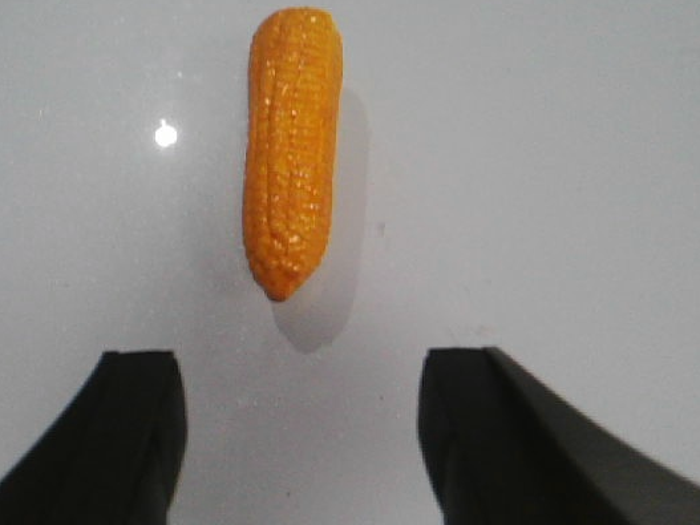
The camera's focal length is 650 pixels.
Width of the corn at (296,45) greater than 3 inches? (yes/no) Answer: No
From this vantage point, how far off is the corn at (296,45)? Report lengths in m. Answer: 0.284 metres
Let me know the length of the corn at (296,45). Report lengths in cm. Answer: 13.0 centimetres
